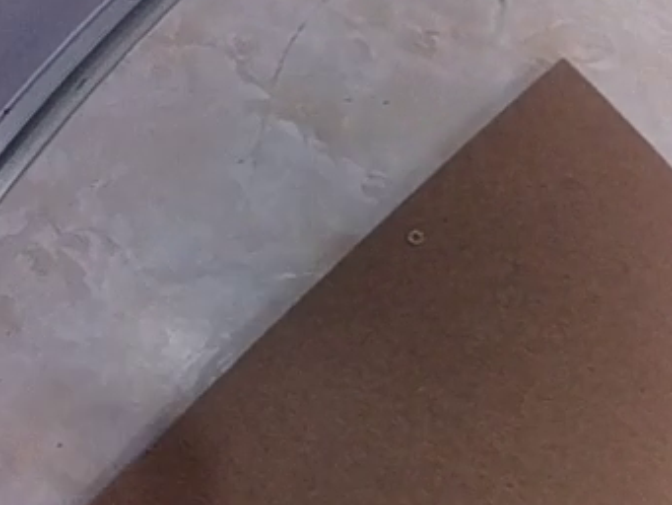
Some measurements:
**Question:** How far is the spot at pixel [625, 30] from me, looking through this camera? Tell me briefly.
**Answer:** Estimated at 249 mm.

**Question:** Would you say the spot at pixel [310, 75] lies more than 90 mm from where the camera is?
**Answer:** yes

**Question:** For this image, determine the depth of the spot at pixel [310, 227]. Answer in a sentence.
**Answer:** The camera is 207 mm from the spot at pixel [310, 227].

**Question:** Estimate depth: the spot at pixel [182, 450]. Tell me briefly.
**Answer:** About 180 mm.

**Question:** Please report the distance between the lens and the spot at pixel [294, 235]. Answer in a sentence.
**Answer:** Its depth is about 205 mm.

**Question:** Please give distance of the spot at pixel [310, 227] from the spot at pixel [310, 75]. Tell me briefly.
**Answer:** Around 52 mm.

**Question:** Would the spot at pixel [300, 192] be more than 500 mm from the camera in this shot?
**Answer:** no

